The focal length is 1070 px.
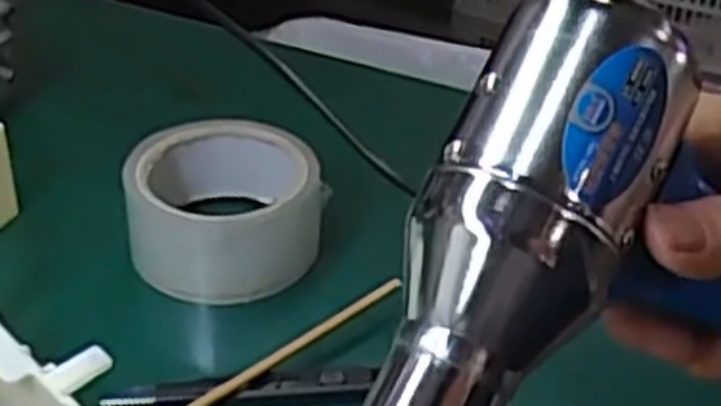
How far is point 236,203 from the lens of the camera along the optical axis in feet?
1.922

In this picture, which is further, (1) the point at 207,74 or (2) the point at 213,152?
(1) the point at 207,74

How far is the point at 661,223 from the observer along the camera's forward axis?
0.268 meters

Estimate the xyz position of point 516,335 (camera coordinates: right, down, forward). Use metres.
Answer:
(0.038, 0.032, 0.257)

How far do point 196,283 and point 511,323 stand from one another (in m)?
0.280

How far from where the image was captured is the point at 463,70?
1078 mm

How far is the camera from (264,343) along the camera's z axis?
0.519m

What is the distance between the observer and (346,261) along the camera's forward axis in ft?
1.749

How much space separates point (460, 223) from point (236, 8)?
266.0cm

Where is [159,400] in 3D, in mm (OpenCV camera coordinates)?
(-84, 83, 459)

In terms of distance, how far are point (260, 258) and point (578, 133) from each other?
0.277 m

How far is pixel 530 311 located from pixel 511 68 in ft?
0.204

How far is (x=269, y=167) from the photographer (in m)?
0.571

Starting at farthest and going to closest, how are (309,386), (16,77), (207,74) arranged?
(207,74) → (16,77) → (309,386)

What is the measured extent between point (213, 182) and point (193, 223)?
7.7 centimetres

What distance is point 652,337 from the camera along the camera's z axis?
0.305 m

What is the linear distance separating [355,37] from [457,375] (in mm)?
876

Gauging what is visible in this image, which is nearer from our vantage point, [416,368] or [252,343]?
[416,368]

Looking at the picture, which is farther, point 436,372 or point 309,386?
point 309,386

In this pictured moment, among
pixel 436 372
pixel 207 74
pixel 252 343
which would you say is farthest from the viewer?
pixel 207 74

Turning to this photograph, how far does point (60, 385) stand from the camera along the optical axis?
0.413 metres

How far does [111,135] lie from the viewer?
2.153ft

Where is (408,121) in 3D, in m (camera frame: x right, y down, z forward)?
(0.029, -0.048, 0.632)
